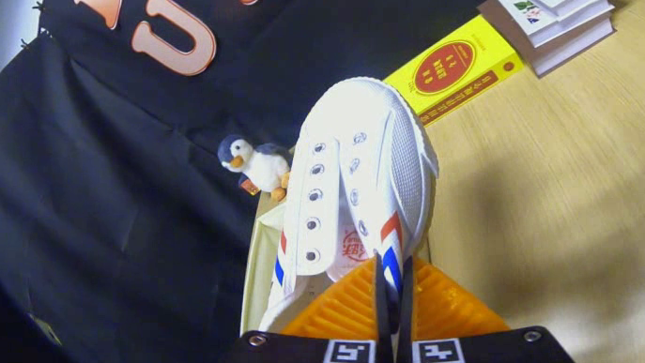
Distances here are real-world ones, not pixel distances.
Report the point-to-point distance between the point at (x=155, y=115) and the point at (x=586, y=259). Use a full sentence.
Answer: The actual distance between the point at (x=155, y=115) and the point at (x=586, y=259) is close to 129.2 cm.
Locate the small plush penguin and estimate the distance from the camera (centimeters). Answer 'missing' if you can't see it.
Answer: (x=256, y=165), 77.7 cm
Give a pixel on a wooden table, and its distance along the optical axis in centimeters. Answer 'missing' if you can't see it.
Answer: (x=627, y=185), 19.9 cm
